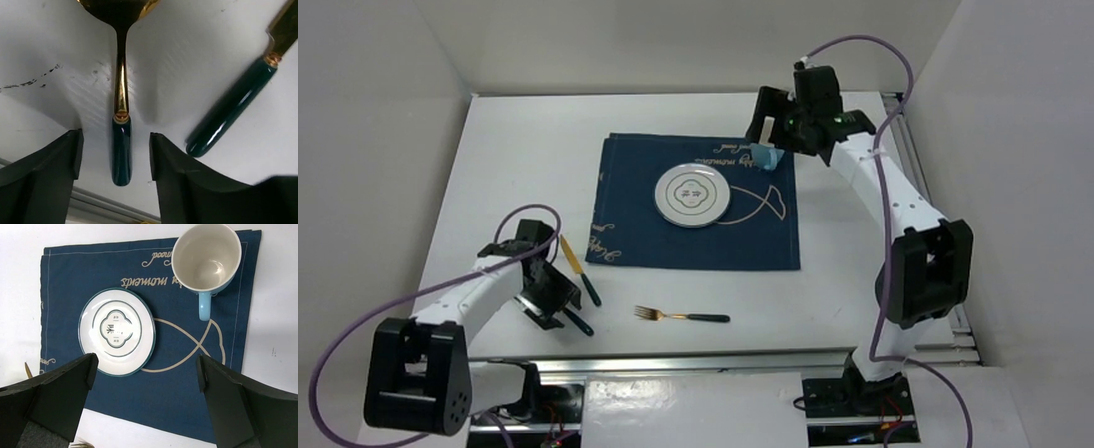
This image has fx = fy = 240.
Operator: Is the knife at pixel (234, 104) leftwards compared to the claw? (Y/N)
Robot: N
Operator: How far ahead of the fingertips, along the gripper's axis, is the knife at pixel (234, 104), in cm?
Robot: 0.9
Operator: Please estimate the fingertips' distance from the gold spoon at pixel (121, 144). In cm, please.
Robot: 0.7
